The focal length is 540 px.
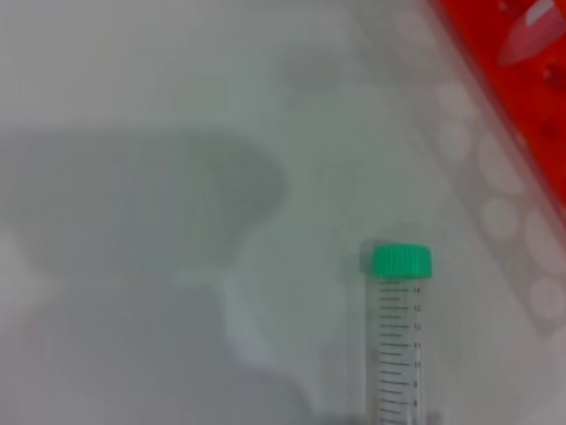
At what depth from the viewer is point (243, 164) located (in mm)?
208

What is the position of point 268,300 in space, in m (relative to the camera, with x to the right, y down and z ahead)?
(-0.003, 0.032, 0.200)

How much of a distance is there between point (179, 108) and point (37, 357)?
0.101 m

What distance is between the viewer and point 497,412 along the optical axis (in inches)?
8.31

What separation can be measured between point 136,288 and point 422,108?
13.7 centimetres

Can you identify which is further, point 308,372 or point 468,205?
point 468,205

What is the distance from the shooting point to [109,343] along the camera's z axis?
18.6 centimetres

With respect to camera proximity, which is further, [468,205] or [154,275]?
[468,205]

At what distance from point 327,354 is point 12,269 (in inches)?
4.51

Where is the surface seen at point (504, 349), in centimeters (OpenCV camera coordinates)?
(9.1, 5.4, 21.7)

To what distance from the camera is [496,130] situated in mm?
235

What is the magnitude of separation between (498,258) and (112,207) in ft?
0.507

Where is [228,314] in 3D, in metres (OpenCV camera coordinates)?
(-0.018, 0.036, 0.196)

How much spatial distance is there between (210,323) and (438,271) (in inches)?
3.68

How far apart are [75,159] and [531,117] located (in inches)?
7.24

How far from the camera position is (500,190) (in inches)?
9.06

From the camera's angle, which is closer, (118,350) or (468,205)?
(118,350)

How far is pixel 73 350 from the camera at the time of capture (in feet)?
0.601

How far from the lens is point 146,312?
0.190 metres

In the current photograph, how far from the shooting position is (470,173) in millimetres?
228

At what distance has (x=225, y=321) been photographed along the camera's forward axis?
0.195 m
